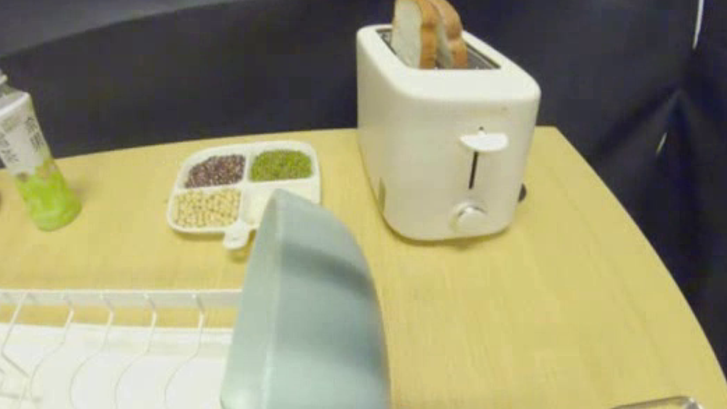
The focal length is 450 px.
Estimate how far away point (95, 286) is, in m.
0.41
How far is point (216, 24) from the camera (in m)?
0.56
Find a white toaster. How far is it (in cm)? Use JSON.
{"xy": [447, 120], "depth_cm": 31.3}
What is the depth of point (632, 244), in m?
0.38
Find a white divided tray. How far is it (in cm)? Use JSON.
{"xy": [254, 190], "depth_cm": 48.6}
